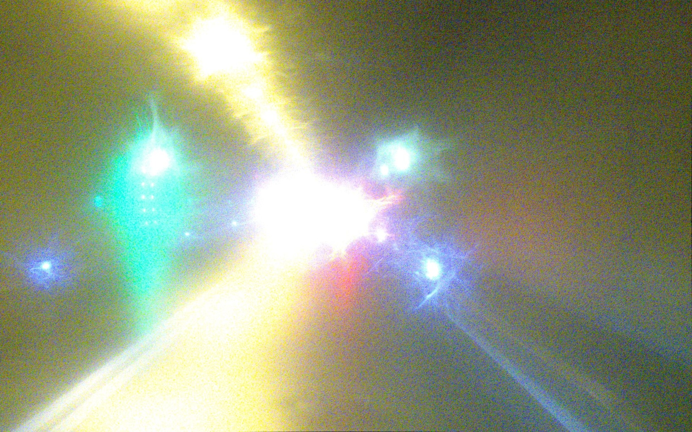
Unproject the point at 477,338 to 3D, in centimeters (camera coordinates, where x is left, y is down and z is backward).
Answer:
(-150, 143, -1392)

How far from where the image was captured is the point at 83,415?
28.6ft

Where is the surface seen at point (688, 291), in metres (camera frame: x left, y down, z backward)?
(-3.12, 0.72, -11.17)

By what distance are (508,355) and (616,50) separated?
163 inches

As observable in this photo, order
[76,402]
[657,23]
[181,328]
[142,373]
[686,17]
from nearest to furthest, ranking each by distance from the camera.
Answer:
[76,402] < [142,373] < [686,17] < [657,23] < [181,328]

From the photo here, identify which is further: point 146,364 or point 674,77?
point 674,77

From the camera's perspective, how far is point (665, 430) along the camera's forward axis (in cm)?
721

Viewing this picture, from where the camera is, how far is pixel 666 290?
12.3 metres

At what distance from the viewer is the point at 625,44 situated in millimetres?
14229

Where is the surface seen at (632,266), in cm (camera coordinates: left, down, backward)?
(-314, 59, -1344)

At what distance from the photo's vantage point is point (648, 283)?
41.9ft

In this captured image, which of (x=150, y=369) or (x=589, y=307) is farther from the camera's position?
(x=589, y=307)

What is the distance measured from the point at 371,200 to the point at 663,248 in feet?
78.3

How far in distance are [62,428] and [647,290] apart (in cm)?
710

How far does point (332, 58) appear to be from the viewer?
108ft

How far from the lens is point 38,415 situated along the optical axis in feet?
27.7

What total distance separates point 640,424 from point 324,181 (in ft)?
94.3

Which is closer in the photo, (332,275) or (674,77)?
(674,77)

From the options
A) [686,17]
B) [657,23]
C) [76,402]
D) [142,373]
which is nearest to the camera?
[76,402]

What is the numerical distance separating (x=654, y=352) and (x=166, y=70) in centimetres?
2396

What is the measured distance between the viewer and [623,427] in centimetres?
805

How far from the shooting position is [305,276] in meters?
36.7

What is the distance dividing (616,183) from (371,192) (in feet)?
73.5
